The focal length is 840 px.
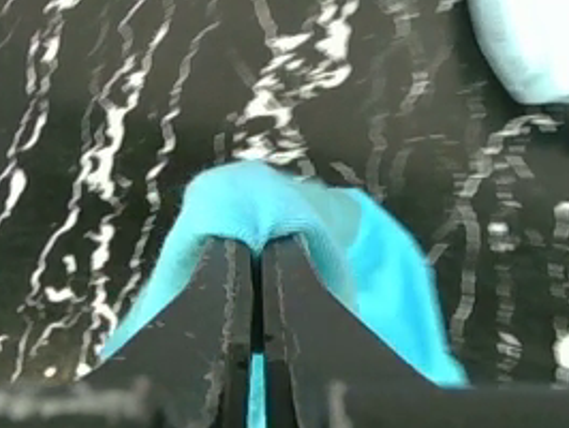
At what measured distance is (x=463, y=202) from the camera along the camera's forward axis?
1.803 feet

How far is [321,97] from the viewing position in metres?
0.566

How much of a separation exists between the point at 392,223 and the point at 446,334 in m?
0.076

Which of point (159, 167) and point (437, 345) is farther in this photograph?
point (159, 167)

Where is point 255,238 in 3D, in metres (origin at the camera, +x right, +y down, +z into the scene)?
(-0.005, 0.004, 0.136)

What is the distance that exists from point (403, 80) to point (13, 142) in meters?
0.268

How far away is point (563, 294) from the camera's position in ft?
1.759

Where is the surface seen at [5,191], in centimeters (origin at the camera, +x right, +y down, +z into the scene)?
(-18.5, -1.5, 55.3)

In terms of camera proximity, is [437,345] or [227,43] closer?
[437,345]

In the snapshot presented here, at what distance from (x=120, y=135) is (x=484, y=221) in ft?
0.808

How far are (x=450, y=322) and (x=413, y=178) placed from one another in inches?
3.71

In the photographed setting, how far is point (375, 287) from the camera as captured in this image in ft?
1.680

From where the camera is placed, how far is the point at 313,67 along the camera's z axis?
0.571 metres

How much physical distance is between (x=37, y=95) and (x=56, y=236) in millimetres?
101

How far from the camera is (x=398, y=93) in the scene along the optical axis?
566 mm

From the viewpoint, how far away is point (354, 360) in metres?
0.088

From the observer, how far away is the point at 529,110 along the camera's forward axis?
1.846 ft

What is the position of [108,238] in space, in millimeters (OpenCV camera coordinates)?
(-115, 15, 546)

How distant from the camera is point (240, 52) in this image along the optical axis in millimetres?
574

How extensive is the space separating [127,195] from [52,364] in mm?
116
